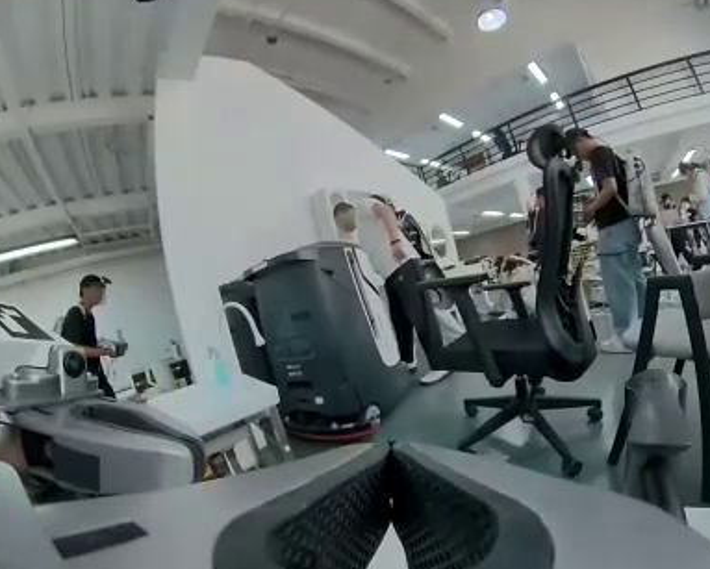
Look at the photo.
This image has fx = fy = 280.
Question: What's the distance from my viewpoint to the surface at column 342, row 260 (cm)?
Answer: Approximately 152.7 cm

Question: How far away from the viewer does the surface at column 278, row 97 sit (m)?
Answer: Approximately 3.024 m

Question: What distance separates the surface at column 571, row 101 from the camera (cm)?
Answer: Approximately 407.9 cm

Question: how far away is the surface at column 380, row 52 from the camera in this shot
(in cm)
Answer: Approximately 535.2 cm

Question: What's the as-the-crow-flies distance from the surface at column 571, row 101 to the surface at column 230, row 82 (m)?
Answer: Approximately 5.912 m

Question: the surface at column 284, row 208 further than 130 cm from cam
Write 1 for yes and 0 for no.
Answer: 1

